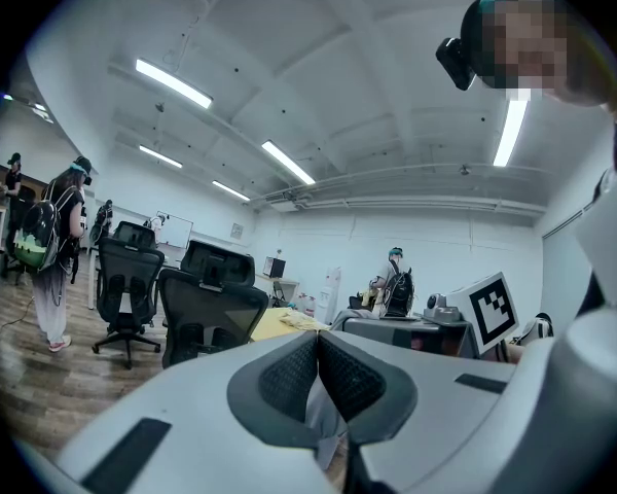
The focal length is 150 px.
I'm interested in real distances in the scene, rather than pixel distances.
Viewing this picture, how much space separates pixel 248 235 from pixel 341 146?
15.860 ft

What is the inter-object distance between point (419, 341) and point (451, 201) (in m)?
3.28

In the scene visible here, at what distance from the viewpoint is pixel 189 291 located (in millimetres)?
575

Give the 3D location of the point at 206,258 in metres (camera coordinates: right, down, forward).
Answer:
(-0.426, 0.047, 0.582)

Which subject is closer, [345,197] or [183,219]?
[345,197]

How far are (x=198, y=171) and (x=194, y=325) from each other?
540.5cm

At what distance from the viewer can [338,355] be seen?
0.261 feet

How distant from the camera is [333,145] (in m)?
3.02

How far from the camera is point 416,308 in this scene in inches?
96.78

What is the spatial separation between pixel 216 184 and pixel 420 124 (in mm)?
5358

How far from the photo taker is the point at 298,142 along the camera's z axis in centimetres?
306.2

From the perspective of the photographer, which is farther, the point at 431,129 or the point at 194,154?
the point at 194,154

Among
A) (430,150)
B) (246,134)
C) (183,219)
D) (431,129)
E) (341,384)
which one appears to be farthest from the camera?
(183,219)

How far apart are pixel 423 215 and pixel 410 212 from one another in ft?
0.90

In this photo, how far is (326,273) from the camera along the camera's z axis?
381.7cm

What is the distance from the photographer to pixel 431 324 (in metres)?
0.12

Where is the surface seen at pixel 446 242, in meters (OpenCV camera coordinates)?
(2.695, -0.110, 2.413)

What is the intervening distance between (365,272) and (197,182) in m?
5.90

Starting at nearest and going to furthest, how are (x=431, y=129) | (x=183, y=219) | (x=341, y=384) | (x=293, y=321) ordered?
(x=341, y=384)
(x=293, y=321)
(x=431, y=129)
(x=183, y=219)

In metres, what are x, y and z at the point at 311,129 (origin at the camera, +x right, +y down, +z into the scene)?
(0.035, -2.349, 2.677)

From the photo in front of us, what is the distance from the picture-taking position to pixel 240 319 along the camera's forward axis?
0.68 m

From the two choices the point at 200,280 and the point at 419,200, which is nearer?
the point at 200,280

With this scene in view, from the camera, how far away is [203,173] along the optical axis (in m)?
4.28
